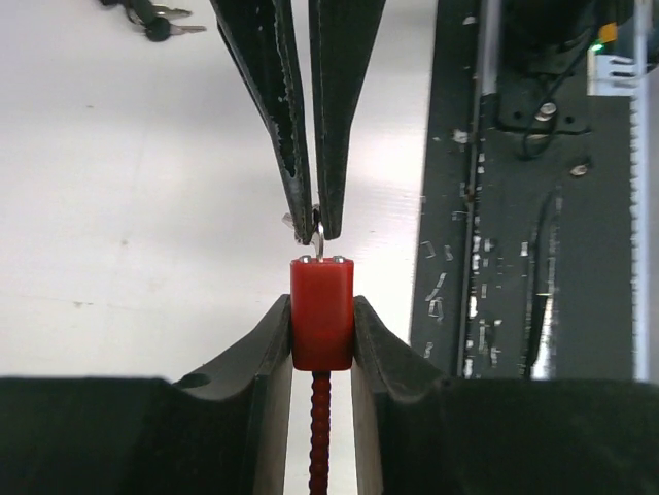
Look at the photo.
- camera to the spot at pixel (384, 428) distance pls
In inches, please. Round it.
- 2 in
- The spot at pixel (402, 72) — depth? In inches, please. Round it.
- 13 in
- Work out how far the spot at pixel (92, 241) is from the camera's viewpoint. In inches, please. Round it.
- 13 in
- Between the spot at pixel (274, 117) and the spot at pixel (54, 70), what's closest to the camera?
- The spot at pixel (274, 117)
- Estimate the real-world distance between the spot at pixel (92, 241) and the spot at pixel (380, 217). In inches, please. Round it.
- 9 in
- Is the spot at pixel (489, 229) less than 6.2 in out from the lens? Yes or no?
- No
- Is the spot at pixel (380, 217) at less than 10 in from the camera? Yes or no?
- No
